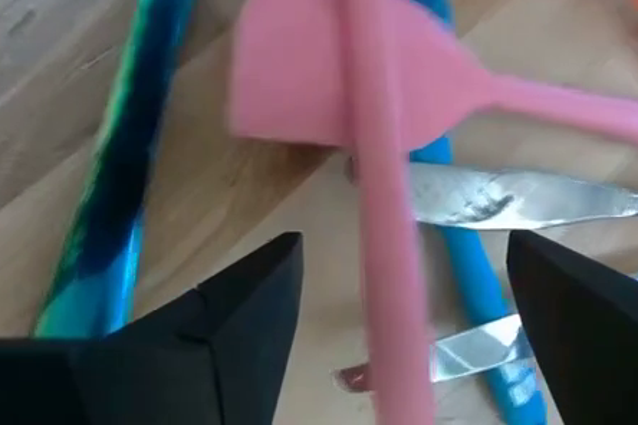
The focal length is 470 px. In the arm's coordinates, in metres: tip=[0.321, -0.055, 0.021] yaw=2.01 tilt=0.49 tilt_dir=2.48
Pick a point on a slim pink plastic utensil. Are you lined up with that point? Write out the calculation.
Slim pink plastic utensil: at (371, 167)
Going straight down, the gripper lands at: (409, 251)
Offset right in the picture ~ -0.009 m
Offset up in the picture ~ 0.019 m
Picture right, in the arm's axes = (cos(yaw), sin(yaw)) = (cos(2.01), sin(2.01)) = (-0.425, 0.905)
Picture up, in the arm's axes = (-sin(yaw), cos(yaw)) = (-0.905, -0.425)
Move = offset right * picture right + offset up * picture up = -0.009 * (-0.425, 0.905) + 0.019 * (-0.905, -0.425) = (-0.013, -0.016) m
Target = tip + move = (0.321, -0.055) + (-0.013, -0.016) = (0.308, -0.071) m
Length of the move = sqrt((-0.013)**2 + (-0.016)**2) = 0.021 m
Lined up (within 0.02 m)? 0.021 >= 0.02, so no
